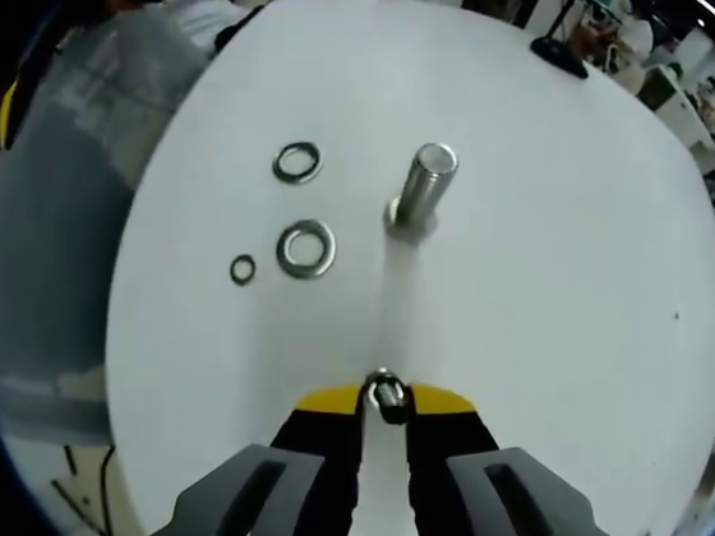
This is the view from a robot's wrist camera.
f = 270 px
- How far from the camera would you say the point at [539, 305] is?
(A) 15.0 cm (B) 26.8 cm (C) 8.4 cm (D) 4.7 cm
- A
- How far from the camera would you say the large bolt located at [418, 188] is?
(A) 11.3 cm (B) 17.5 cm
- A
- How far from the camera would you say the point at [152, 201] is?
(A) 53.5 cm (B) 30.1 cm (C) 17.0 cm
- C
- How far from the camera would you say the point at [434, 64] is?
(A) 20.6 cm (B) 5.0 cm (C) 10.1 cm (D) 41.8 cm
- A
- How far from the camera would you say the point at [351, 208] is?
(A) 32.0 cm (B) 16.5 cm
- B
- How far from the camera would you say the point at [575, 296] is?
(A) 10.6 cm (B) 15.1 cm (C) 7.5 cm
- B
